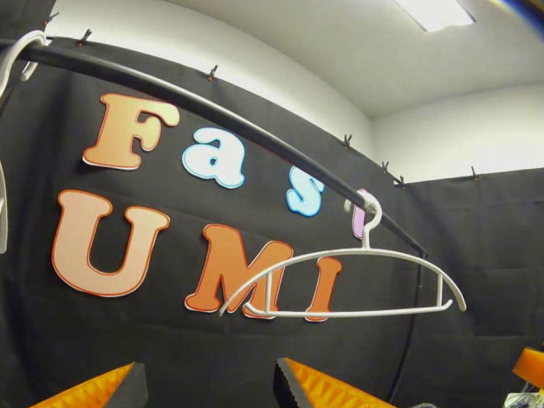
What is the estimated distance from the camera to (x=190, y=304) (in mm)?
722

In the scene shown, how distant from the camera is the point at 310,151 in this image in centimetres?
118.2

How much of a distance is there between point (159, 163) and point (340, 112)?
1.942m

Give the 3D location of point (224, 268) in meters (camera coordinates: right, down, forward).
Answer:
(-0.139, 0.222, 0.804)

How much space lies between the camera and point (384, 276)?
123.7 centimetres

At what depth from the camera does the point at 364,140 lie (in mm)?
2393

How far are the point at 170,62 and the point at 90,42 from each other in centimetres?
34.8

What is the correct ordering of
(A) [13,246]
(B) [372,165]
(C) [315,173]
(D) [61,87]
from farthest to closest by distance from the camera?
(B) [372,165] → (D) [61,87] → (A) [13,246] → (C) [315,173]

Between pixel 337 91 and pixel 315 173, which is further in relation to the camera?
pixel 337 91

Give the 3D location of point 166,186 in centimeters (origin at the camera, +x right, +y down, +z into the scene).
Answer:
(-30.8, -6.4, 77.6)

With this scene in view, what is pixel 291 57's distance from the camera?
215.7 cm

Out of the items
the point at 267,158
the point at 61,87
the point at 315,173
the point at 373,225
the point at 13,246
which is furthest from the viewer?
the point at 267,158

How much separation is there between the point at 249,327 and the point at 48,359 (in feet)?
2.155

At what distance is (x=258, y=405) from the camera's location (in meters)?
0.729

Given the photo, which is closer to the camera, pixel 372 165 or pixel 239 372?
pixel 239 372

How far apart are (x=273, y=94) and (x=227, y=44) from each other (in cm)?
56.3

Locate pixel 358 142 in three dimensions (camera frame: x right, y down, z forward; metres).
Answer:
(0.774, -0.619, 2.313)

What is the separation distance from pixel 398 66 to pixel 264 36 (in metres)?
1.348

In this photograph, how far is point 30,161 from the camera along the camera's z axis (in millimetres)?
559

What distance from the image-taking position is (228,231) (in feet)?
2.765

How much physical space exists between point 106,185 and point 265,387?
35.96 inches

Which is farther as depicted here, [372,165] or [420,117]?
[420,117]

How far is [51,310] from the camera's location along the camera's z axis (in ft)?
1.714
